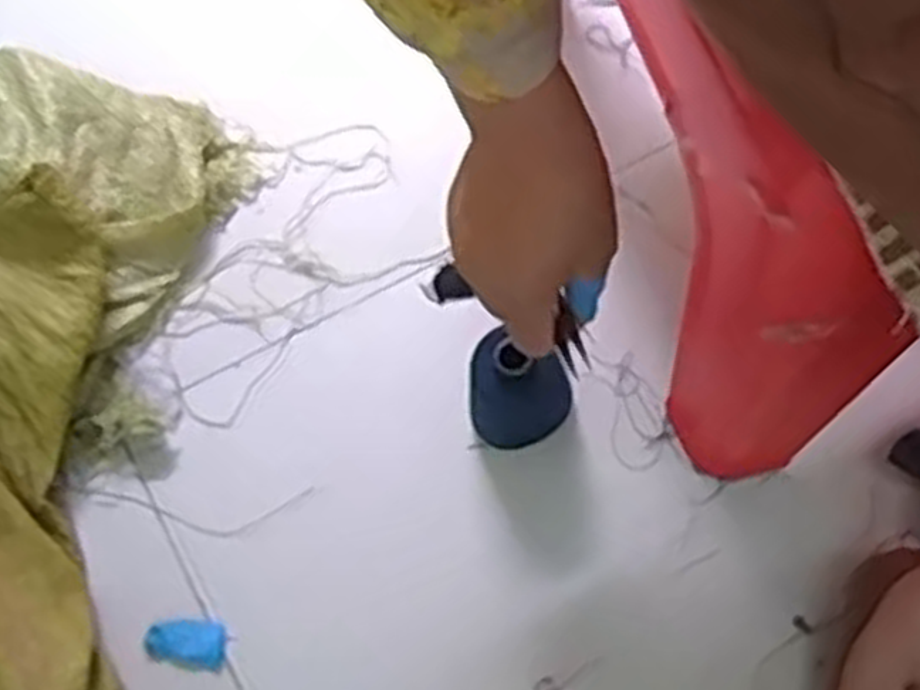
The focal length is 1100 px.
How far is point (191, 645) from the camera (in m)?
0.705
